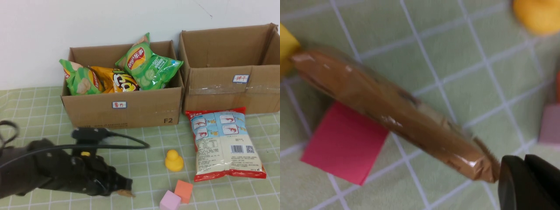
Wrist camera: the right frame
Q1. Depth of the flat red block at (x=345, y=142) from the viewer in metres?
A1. 0.138

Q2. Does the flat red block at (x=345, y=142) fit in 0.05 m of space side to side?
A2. Yes.

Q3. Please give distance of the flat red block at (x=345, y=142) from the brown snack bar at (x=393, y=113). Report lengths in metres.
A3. 0.029

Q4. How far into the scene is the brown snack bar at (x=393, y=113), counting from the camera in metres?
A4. 0.136

